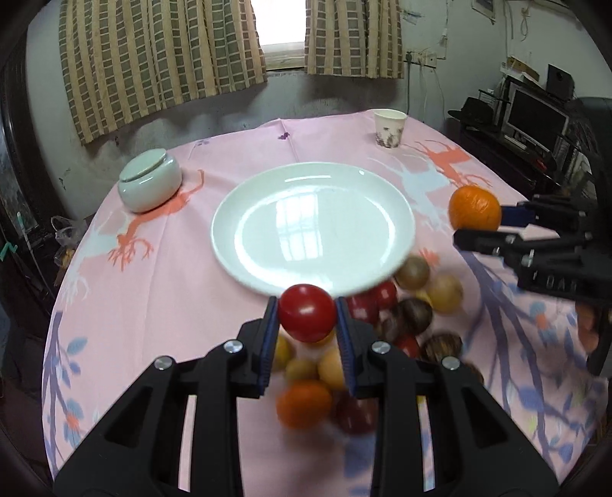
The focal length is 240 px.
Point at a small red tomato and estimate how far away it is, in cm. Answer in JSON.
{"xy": [306, 317], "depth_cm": 10.6}
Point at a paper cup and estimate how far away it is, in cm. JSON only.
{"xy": [389, 128], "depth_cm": 41.9}
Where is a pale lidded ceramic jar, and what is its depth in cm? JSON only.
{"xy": [150, 180], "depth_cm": 33.6}
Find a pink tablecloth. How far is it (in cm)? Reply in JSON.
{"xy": [153, 290], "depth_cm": 24.6}
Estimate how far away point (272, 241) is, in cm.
29.2
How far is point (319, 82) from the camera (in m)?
0.887
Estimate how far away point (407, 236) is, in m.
0.252
